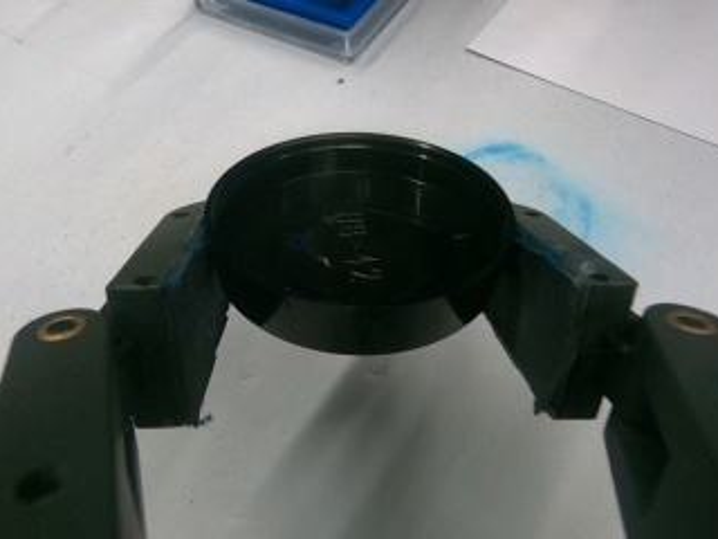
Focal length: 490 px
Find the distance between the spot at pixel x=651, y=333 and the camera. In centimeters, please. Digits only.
6.6
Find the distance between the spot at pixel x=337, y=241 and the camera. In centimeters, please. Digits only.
9.6
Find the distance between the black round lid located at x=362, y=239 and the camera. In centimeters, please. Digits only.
9.7
